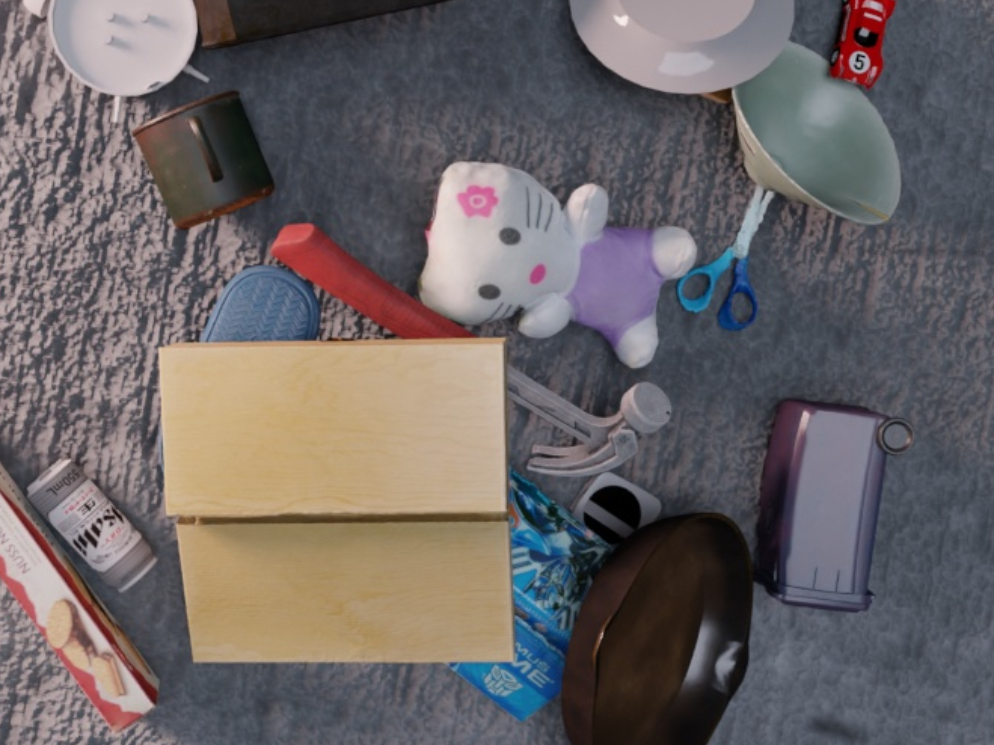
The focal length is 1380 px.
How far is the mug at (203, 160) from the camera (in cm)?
101.8
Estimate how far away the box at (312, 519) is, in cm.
101.8
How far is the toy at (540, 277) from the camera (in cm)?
106.9
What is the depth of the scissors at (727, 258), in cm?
113.3
